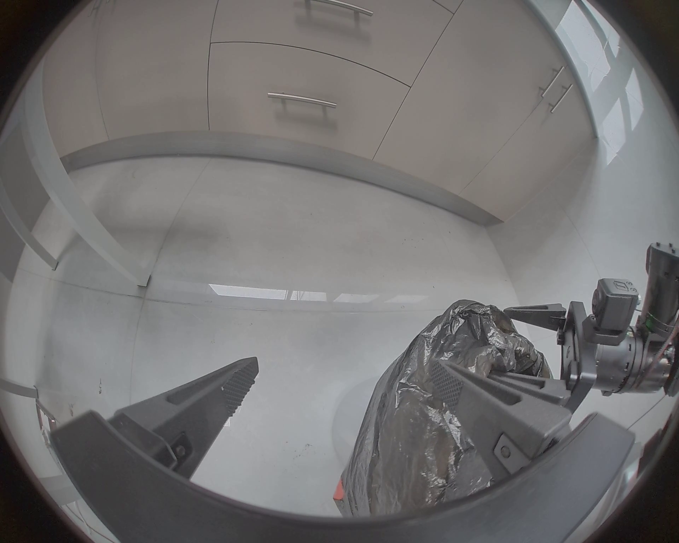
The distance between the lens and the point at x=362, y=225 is 48.7 centimeters.
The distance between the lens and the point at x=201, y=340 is 24.6 centimeters.
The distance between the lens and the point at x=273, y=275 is 34.2 centimeters.
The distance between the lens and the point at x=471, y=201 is 61.8 centimeters.
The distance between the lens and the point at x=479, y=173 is 49.6 centimeters.
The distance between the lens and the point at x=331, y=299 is 35.9 centimeters.
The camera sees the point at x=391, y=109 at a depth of 34.3 centimeters.
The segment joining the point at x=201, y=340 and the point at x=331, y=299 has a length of 24.6 centimeters.
